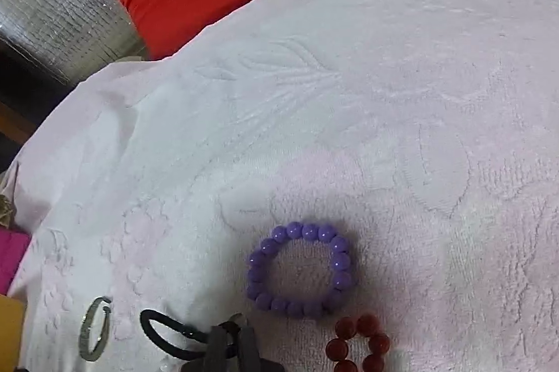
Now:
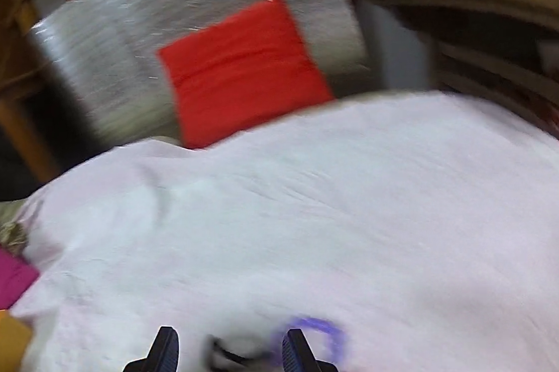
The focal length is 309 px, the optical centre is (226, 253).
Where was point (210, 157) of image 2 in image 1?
[171, 59]
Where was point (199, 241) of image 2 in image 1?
[160, 152]
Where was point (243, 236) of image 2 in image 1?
[206, 131]
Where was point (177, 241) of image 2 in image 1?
[139, 159]
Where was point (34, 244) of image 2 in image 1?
[22, 209]
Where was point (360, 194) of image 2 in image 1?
[346, 48]
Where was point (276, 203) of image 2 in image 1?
[242, 83]
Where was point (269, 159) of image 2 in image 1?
[234, 40]
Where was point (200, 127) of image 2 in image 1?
[161, 36]
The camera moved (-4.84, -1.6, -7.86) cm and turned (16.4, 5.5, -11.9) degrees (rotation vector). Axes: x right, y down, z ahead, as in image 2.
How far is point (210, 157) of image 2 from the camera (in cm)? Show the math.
Match in image 1: (171, 59)
Lens distortion: too large to triangulate
Depth by eye: about 58.4 cm
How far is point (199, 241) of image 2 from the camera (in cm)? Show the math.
Match in image 1: (160, 152)
Lens distortion: too large to triangulate
Depth by eye: about 38.9 cm
